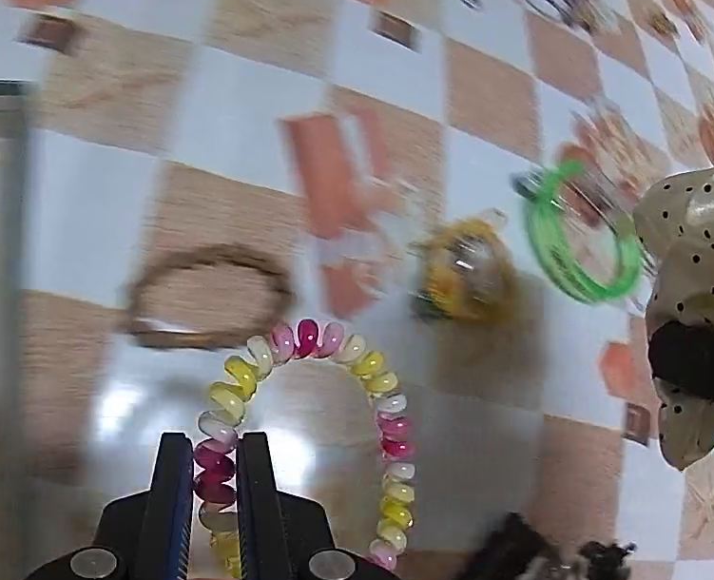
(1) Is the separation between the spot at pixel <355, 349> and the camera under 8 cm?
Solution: No.
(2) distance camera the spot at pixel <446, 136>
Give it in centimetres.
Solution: 28.9
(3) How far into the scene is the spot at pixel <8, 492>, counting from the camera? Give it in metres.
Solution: 0.163
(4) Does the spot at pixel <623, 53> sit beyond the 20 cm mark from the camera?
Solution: Yes.
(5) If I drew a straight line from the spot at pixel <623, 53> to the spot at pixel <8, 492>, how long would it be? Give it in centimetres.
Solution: 47.3
